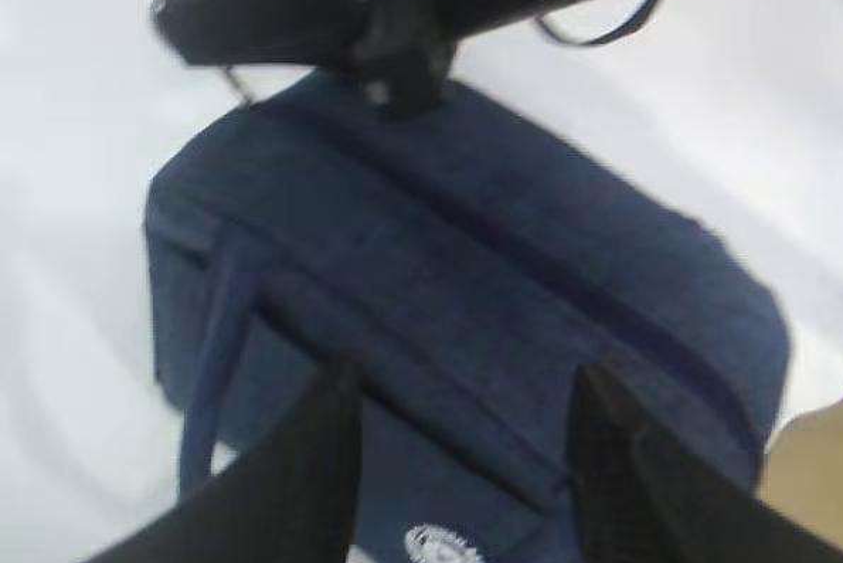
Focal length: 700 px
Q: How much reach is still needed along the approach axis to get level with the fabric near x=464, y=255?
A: approximately 8.6 cm
